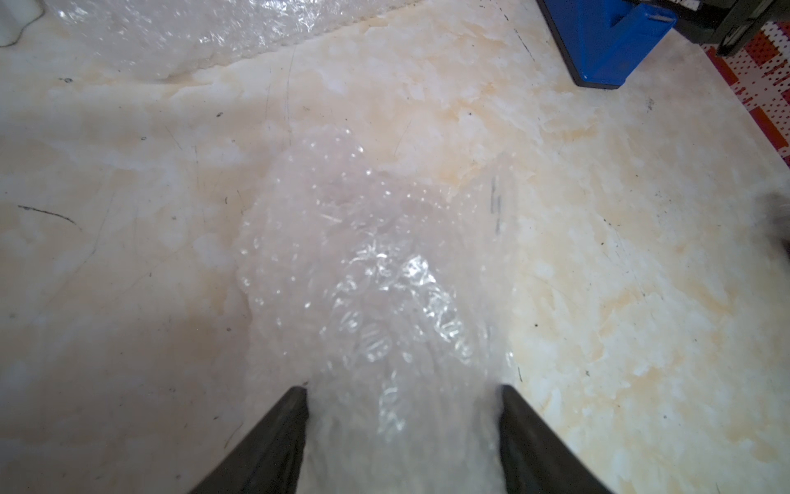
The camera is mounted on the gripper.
In the eye-in-hand camera, how far vertically is the bubble wrap @ (201,42) from the gripper's approach line, in inches? Digits only. Positive means down. -4.5
How far from the camera would you say the bubble wrap @ (201,42) is, in inches? Digits only. 6.4
The bubble wrap @ (201,42) on the left side of the tool? Answer yes or no. yes
